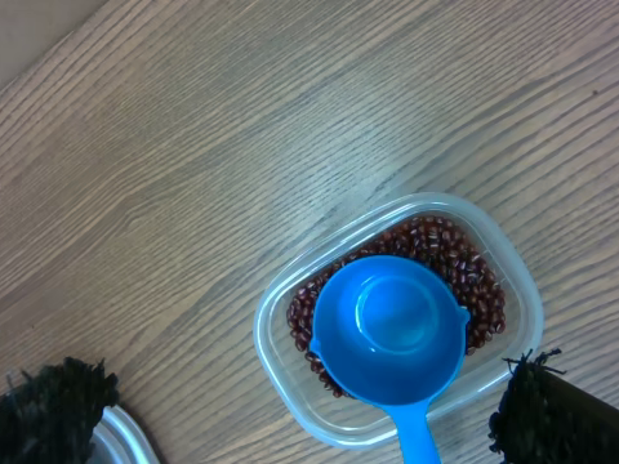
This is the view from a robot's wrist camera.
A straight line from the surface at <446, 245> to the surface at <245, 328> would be 172mm long.
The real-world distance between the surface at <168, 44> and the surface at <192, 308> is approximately 219mm.
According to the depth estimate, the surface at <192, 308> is 343mm from the camera.
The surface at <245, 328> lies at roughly 335mm from the camera.
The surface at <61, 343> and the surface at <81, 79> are 233mm apart.
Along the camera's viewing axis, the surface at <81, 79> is 358mm out.
